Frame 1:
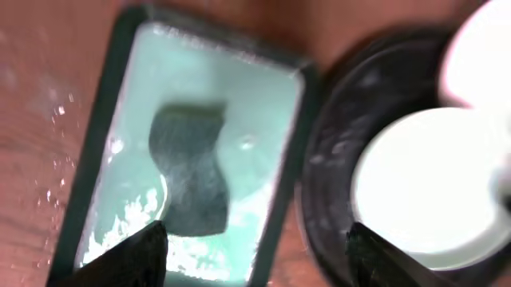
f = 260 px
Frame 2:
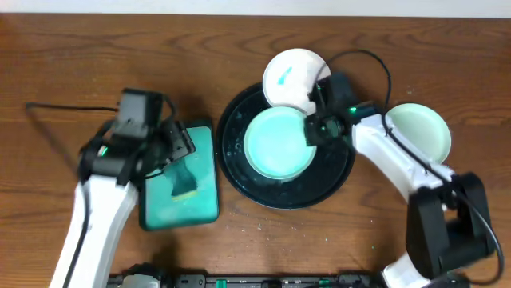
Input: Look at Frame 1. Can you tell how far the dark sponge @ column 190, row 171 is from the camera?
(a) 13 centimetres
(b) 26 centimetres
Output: b
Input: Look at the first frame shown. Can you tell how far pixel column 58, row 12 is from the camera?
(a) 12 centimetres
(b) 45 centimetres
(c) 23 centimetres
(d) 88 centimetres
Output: c
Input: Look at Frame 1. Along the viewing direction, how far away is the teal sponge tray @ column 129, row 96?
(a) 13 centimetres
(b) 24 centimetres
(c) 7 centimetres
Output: b
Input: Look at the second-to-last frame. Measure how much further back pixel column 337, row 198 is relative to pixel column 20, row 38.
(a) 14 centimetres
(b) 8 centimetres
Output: b
